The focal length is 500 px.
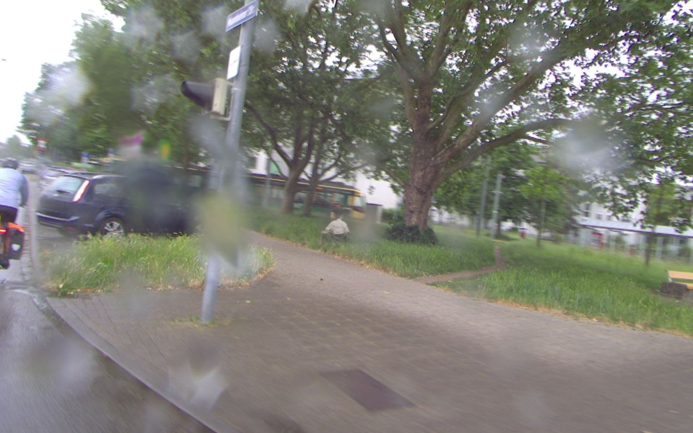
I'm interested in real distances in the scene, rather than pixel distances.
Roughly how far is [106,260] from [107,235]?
158cm

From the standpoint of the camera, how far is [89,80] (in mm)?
29180

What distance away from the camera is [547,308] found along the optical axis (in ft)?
30.3

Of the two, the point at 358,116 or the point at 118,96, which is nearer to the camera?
the point at 358,116

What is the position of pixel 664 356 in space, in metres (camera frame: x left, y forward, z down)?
(-4.38, 7.06, 1.85)

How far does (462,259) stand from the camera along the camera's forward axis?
14109 millimetres

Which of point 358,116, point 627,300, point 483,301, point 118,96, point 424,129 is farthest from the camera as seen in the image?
point 118,96

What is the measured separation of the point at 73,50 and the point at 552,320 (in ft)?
112

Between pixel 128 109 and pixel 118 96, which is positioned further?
pixel 128 109

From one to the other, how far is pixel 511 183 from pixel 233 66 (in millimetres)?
50263

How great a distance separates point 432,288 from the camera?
33.7ft

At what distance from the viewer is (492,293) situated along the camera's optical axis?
9.89 m

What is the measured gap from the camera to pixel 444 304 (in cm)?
864

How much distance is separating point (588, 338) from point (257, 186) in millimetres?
41531

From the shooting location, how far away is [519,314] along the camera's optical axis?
341 inches

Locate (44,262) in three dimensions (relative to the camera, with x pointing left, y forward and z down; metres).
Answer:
(4.98, 8.11, 0.73)

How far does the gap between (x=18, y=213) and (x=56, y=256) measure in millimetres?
978

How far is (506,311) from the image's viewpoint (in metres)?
8.77

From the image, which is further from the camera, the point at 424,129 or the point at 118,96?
the point at 118,96

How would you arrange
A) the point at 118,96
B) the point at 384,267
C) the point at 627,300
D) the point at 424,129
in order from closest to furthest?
the point at 627,300 < the point at 384,267 < the point at 424,129 < the point at 118,96

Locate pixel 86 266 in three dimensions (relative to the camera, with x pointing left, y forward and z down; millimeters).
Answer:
(3986, 7546, 740)

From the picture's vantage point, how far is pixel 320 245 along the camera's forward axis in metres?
14.9

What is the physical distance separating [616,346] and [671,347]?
108 cm
